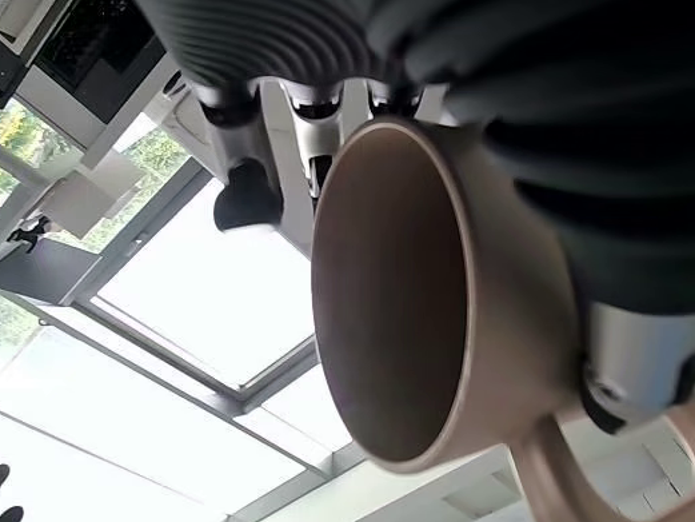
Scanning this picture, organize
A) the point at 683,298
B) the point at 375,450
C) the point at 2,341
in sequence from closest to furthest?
the point at 683,298 → the point at 375,450 → the point at 2,341

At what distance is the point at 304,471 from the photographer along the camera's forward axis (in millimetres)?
2452

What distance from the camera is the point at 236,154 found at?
0.424 ft

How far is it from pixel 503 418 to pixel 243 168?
100 millimetres

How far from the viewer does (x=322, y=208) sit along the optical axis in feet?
0.428

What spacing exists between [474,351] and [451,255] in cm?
6.1

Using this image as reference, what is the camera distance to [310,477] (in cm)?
244.3

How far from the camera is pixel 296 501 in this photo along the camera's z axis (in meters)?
2.446

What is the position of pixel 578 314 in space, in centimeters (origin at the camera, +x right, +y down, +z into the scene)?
(4.5, 1.1, 7.8)

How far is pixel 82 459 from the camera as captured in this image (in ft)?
7.682

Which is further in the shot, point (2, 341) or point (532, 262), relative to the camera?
point (2, 341)

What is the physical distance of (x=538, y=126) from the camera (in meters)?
0.057

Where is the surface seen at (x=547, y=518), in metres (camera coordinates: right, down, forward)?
(0.042, 0.054, 0.083)

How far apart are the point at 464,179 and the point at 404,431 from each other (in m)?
0.073

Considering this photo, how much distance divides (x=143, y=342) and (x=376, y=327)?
226.6cm

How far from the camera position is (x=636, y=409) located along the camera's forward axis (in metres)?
0.077

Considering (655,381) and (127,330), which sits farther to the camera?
(127,330)

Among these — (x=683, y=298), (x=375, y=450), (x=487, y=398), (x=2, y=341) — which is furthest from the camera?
(x=2, y=341)

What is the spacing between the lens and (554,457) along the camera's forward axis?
8.7 centimetres

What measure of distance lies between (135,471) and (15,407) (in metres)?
0.686

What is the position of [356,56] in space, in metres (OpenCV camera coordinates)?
(0.002, -0.046, 0.096)

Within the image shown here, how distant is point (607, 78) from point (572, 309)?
0.059m
